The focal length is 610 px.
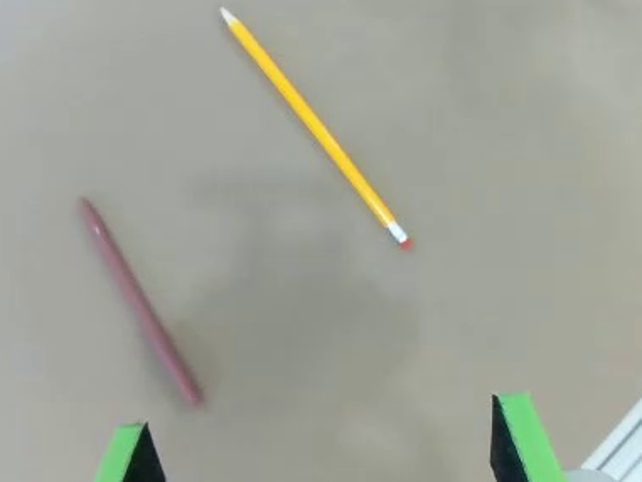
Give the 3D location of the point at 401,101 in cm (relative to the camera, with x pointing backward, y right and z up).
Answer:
(-36.4, 4.9, 8.5)

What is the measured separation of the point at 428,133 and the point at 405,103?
0.023 metres

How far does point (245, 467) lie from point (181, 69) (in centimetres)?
24.9

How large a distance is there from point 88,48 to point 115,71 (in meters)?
0.026

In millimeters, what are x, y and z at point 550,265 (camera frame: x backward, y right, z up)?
(-370, 145, -15)

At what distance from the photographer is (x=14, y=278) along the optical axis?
1.166 ft

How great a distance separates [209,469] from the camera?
362 millimetres

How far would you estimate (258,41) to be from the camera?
36.0 cm

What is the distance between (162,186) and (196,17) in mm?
107

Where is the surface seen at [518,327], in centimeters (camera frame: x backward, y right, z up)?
(-36.9, 12.4, -5.4)

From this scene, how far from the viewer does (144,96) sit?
35.8 centimetres

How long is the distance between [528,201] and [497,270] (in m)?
0.048

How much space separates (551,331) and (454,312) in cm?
6.8

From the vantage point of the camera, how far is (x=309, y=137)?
36.2 centimetres

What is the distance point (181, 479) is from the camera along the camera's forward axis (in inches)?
14.23

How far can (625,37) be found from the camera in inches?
14.57

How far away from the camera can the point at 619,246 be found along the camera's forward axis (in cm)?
37.2

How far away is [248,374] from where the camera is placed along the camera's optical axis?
36.3 cm
